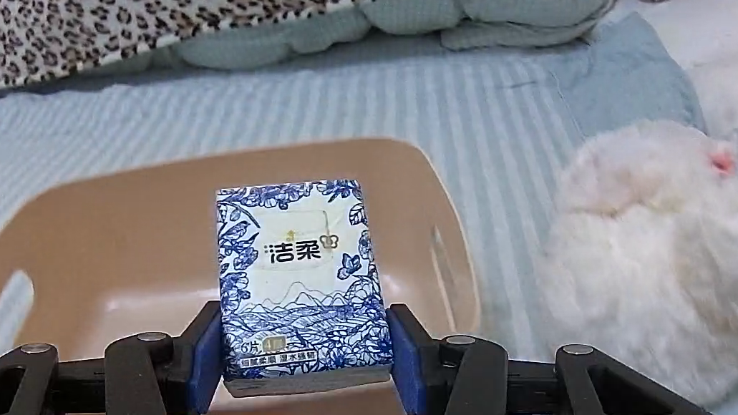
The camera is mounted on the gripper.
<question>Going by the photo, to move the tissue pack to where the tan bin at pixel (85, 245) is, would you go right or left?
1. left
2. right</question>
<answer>1</answer>
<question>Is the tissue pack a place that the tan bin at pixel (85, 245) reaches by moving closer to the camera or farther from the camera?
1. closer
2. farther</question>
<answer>1</answer>
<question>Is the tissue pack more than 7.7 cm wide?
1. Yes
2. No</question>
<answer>2</answer>
